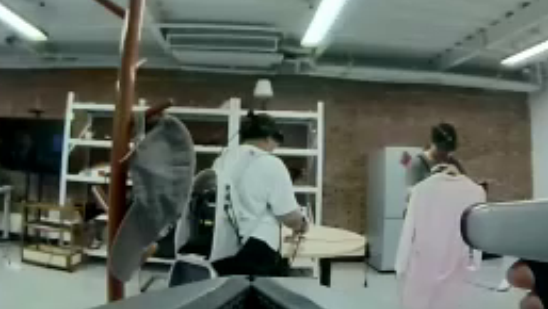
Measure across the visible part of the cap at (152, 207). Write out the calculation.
True size: about 25.5 cm
Edge pixels: (140, 266), (172, 118)
Size in the image = sqrt((172 - 140)^2 + (266 - 118)^2) = 151 px
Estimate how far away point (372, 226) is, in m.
3.617
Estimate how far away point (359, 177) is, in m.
3.907
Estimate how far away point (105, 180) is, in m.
3.404
